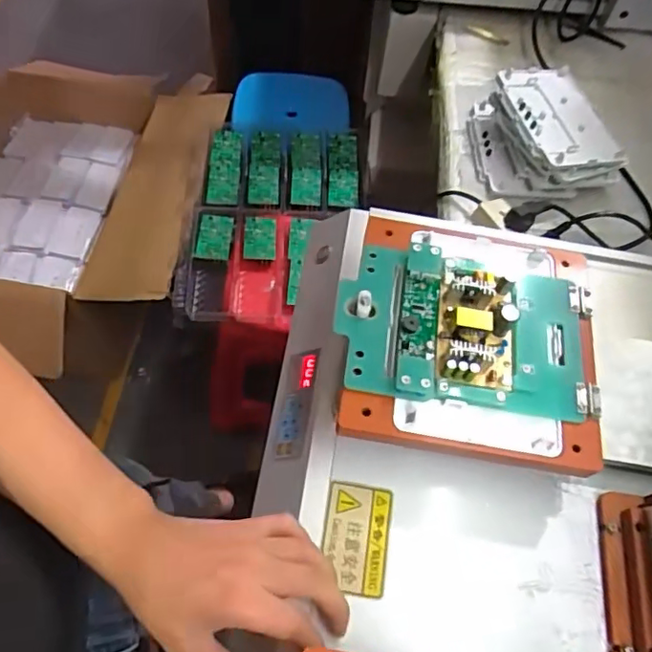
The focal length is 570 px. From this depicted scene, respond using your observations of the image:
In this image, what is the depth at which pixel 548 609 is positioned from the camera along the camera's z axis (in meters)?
0.431

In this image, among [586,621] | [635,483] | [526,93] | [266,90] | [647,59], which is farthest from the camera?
[266,90]

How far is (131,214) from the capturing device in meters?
1.332

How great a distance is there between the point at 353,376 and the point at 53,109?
4.647ft

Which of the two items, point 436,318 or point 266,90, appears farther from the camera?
point 266,90

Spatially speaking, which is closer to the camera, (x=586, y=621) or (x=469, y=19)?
(x=586, y=621)

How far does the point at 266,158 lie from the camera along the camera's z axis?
120.4 cm

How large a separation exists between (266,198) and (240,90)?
1.151 ft

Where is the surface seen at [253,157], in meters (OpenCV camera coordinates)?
(-0.154, -0.359, 1.206)

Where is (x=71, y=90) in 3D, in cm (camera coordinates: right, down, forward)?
(-65.4, -60.4, 145.3)

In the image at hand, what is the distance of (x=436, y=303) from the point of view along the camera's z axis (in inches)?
18.37

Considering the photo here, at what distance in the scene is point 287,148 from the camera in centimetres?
122.7

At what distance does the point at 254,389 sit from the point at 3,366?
0.930m

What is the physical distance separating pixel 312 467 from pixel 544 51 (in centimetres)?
90.1

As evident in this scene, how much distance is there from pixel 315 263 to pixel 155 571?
1.092 ft

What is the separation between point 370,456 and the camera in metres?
0.474

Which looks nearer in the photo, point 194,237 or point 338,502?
point 338,502

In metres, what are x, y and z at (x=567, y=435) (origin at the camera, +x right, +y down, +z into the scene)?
(0.182, 0.083, 0.427)

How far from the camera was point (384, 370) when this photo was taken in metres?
0.439

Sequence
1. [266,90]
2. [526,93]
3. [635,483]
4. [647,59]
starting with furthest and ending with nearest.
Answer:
[266,90] → [647,59] → [526,93] → [635,483]

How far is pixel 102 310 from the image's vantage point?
1.365m

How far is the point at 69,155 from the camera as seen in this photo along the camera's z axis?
145.5cm

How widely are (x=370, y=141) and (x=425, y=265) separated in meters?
0.925
